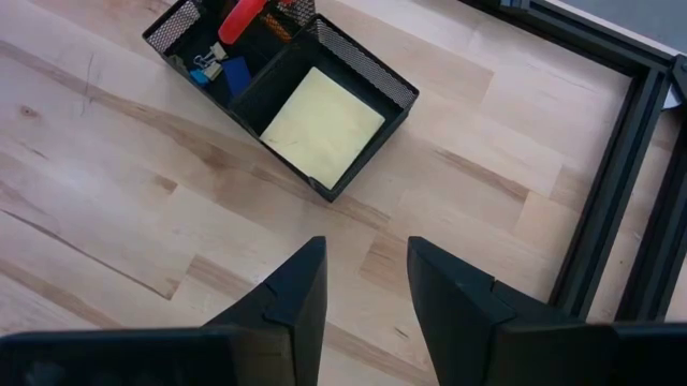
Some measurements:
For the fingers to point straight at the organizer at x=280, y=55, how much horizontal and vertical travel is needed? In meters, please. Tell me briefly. Go 0.059 meters left and 0.059 meters up.
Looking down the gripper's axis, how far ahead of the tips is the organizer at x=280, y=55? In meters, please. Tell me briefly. The organizer at x=280, y=55: 0.197 meters.
